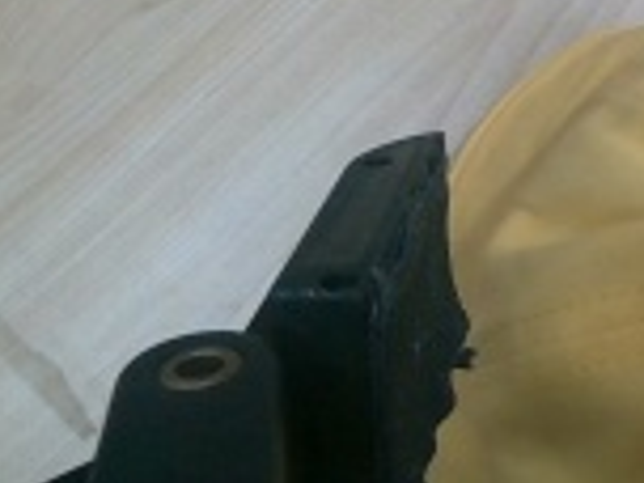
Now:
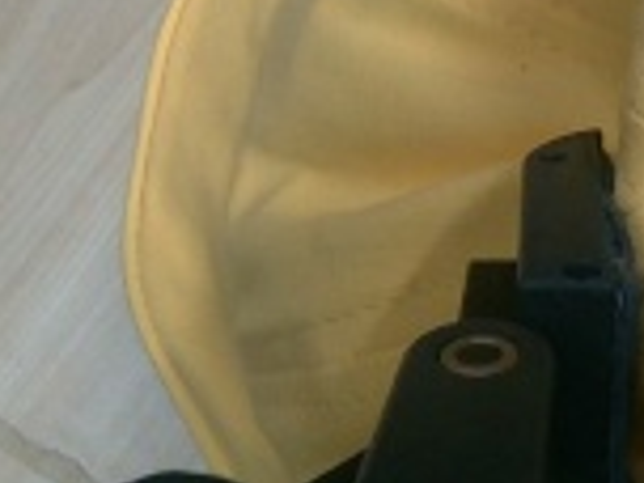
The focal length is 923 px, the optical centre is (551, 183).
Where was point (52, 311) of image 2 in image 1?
[71, 217]
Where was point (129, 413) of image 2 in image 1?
[121, 330]
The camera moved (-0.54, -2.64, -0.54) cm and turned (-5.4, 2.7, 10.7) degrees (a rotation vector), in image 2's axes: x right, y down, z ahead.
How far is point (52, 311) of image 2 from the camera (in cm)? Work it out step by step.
In image 1: (71, 217)
Lens distortion: small
Corrected for the turn = (71, 217) rotated by (5.4, -2.7, -10.7) degrees = (23, 225)
Parallax in y = 225 - 311 = -86 px
Pixels from centre = 225 - 183 = 42 px
Depth = (focal length · move down - pixels from centre · move ahead) / parallax = (923 · (-2.64) - 42 · (-0.54)) / (-86) = (-2436.72 - (-22.68)) / (-86) = -2414.04 / (-86) = 28.1 cm
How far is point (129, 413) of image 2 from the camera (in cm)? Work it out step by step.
In image 1: (121, 330)
Lens distortion: small
Corrected for the turn = (121, 330) rotated by (5.4, -2.7, -10.7) degrees = (101, 326)
Parallax in y = 326 - 413 = -87 px
Pixels from centre = 326 - 183 = 143 px
Depth = (focal length · move down - pixels from centre · move ahead) / parallax = (923 · (-2.64) - 143 · (-0.54)) / (-87) = (-2436.72 - (-77.22)) / (-87) = -2359.5 / (-87) = 27.1 cm
